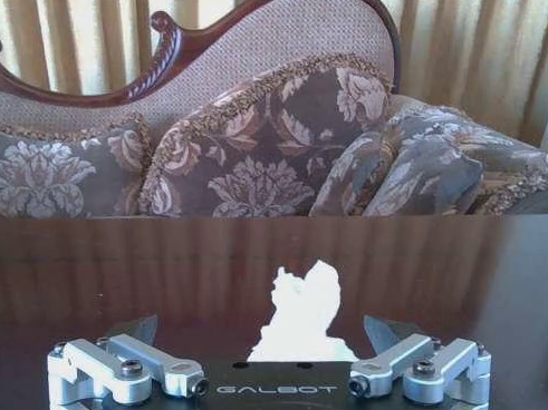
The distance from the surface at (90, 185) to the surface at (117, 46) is 3 feet.
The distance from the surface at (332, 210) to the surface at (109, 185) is 2 feet.
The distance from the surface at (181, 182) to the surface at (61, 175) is 1 foot.
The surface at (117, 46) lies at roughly 6 feet from the camera.
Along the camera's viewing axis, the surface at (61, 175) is 4 feet out.
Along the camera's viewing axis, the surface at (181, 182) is 4 feet out.
